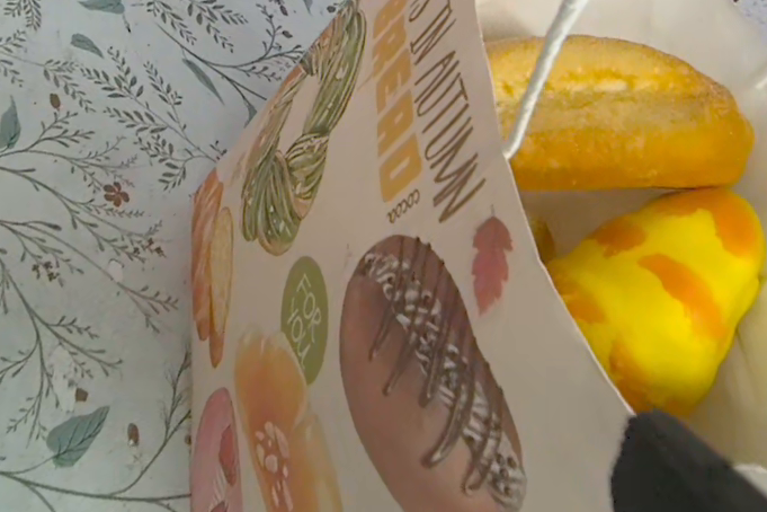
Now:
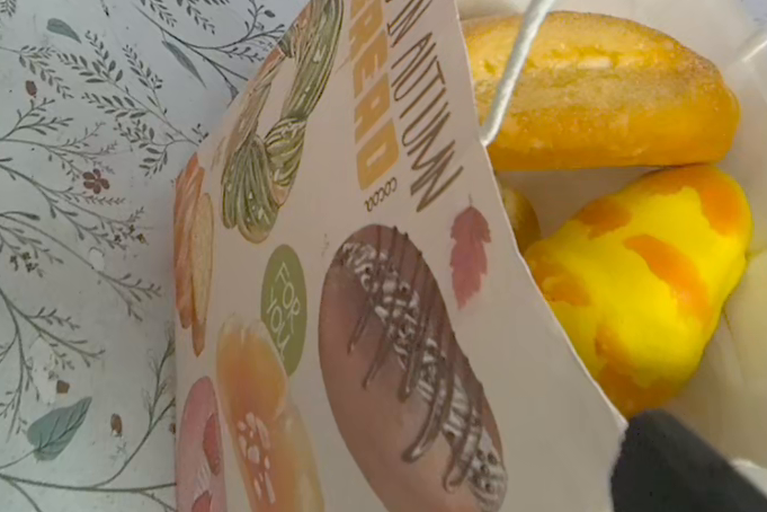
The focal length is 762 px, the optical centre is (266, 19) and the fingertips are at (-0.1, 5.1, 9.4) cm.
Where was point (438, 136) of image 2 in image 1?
[461, 150]
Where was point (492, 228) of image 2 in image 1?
[514, 238]
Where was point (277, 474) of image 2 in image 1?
[295, 481]
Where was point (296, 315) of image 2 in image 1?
[317, 324]
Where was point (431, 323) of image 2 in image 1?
[453, 329]
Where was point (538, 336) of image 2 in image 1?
[559, 342]
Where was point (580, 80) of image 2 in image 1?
[597, 102]
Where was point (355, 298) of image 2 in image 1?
[376, 307]
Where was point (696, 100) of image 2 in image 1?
[710, 124]
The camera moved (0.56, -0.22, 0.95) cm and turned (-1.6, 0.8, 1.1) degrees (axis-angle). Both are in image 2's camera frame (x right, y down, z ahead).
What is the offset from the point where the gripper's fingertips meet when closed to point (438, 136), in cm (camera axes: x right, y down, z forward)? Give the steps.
Match in image 1: (461, 150)
Lens distortion: small, but non-square pixels can throw off triangulation
Estimated depth ≈ 19.4 cm
Right of the camera ≈ 4.4 cm
Down from the camera ≈ 2.8 cm
From the fingertips = (right, down, depth) − fingertips = (4.4, 2.8, 19.4) − (-0.1, 5.1, 9.4) = (4.5, -2.3, 10.0) cm
Between the fingers? no
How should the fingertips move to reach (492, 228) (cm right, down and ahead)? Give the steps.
Match in image 1: (514, 238)
Lens distortion: small, but non-square pixels can throw off triangulation
Estimated depth ≈ 16.7 cm
Right of the camera ≈ 5.0 cm
Down from the camera ≈ 4.3 cm
From the fingertips = (right, down, depth) − fingertips = (5.0, 4.3, 16.7) − (-0.1, 5.1, 9.4) = (5.1, -0.8, 7.3) cm
Between the fingers? no
